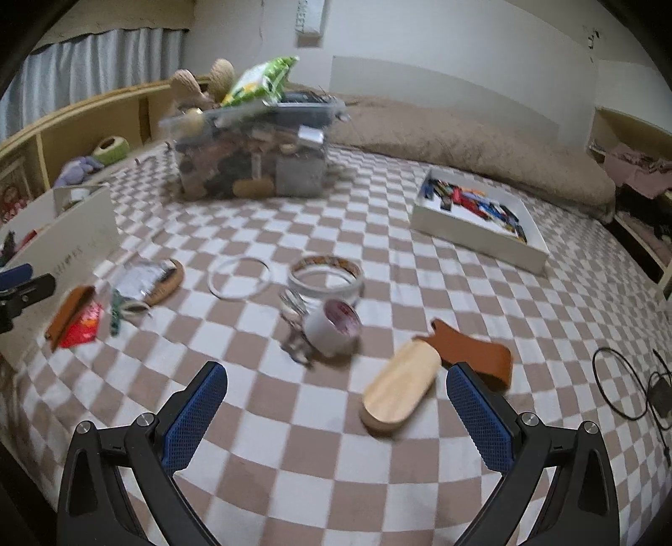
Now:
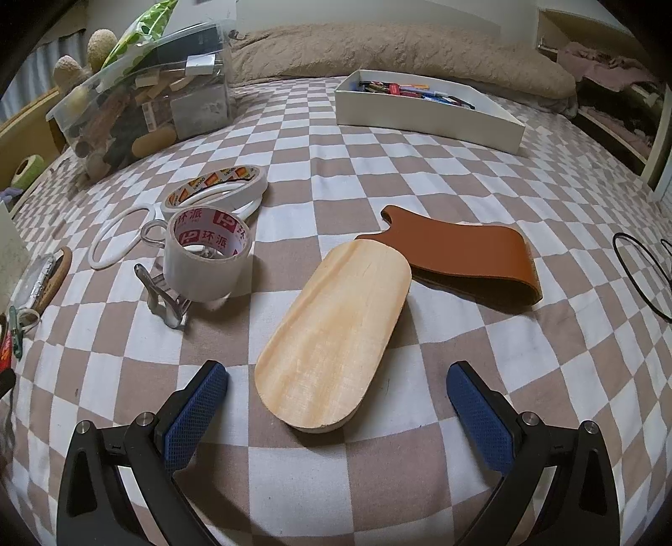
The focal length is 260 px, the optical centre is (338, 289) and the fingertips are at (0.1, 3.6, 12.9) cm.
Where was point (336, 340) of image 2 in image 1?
[402, 387]
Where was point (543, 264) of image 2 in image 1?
[522, 369]
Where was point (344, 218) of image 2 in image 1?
[408, 320]
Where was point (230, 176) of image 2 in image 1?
[333, 262]
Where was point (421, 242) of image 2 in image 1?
[449, 345]
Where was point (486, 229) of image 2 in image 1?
[488, 345]
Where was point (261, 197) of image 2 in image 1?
[359, 290]
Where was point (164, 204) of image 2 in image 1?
[292, 274]
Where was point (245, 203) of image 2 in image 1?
[351, 294]
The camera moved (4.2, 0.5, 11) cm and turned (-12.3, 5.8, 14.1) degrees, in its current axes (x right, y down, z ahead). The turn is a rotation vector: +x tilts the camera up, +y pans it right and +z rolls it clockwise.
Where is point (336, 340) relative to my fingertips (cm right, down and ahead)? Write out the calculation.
Same point in image 1: (402, 387)
Lens distortion: too large to triangulate
Depth: about 8.9 cm
Right of the camera = (x - centre x) * depth / focal length = (336 - 338) * 8.9 / 260 = -0.1 cm
Down from the camera = (y - centre y) * depth / focal length = (340 - 289) * 8.9 / 260 = 1.7 cm
From the fingertips = (right, down, depth) - fingertips = (-0.1, 1.7, 8.9) - (0.1, 3.6, 12.9) = (-0.2, -1.9, -4.0) cm
Between the fingers? no
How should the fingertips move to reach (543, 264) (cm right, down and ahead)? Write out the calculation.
Same point in image 1: (522, 369)
Lens distortion: too large to triangulate
Depth: about 14.2 cm
Right of the camera: about 14.7 cm
Down from the camera: about -1.8 cm
From the fingertips = (right, down, depth) - fingertips = (14.7, -1.8, 14.2) - (0.1, 3.6, 12.9) = (14.6, -5.4, 1.3) cm
Between the fingers? no
